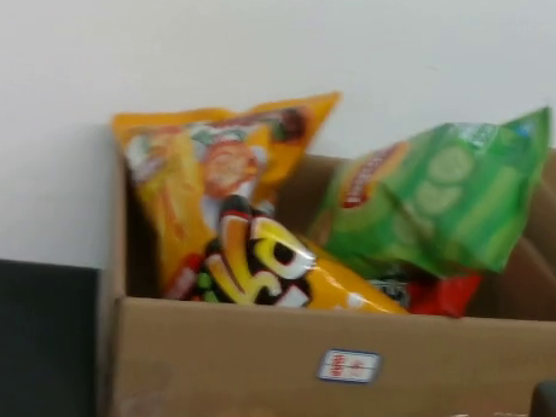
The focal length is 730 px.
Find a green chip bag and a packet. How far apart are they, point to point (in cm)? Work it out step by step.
Green chip bag: pixel (435, 202), depth ≈ 43.8 cm
Packet: pixel (197, 158), depth ≈ 46.9 cm
Difference in the image plane ≈ 15.0 cm
Depth difference = 46.9 − 43.8 = 3.1 cm
Distance = √(difference in the image plane² + depth difference²) = √(15.0² + 3.1²) = 15.3 cm
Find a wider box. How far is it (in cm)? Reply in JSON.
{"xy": [226, 389], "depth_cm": 44.8}
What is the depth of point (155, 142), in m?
0.50
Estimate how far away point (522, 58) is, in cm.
61.9
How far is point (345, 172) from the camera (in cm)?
52.7
